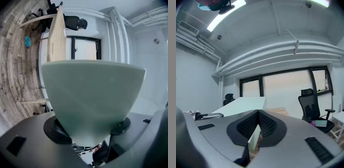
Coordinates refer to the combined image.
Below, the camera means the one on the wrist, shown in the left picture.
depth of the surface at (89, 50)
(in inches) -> The camera is 54.9 inches from the surface at (89, 50).
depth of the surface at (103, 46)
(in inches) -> The camera is 50.1 inches from the surface at (103, 46).
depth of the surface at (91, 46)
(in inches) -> The camera is 53.5 inches from the surface at (91, 46).
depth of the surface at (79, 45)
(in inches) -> The camera is 51.4 inches from the surface at (79, 45).
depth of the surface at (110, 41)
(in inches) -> The camera is 43.6 inches from the surface at (110, 41).
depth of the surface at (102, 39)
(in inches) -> The camera is 48.3 inches from the surface at (102, 39).
